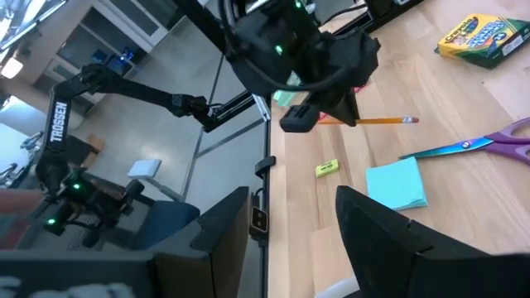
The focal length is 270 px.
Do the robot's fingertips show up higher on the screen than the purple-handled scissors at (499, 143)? no
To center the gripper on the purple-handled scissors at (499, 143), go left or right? right
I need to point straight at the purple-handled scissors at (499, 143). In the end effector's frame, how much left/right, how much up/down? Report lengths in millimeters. right: 295 mm, down: 57 mm
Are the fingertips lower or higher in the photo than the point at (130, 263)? higher
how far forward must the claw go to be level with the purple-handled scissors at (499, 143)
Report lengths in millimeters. 234 mm
